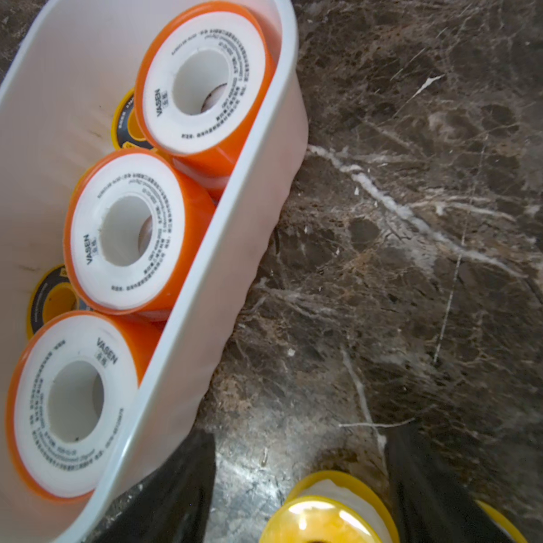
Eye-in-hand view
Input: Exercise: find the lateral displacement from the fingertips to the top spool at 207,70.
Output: 4.8 centimetres to the left to line up with the top spool at 207,70.
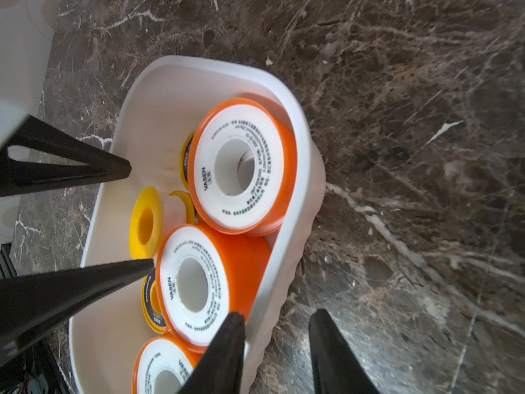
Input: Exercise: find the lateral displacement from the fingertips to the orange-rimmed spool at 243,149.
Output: 2.1 centimetres to the left to line up with the orange-rimmed spool at 243,149.
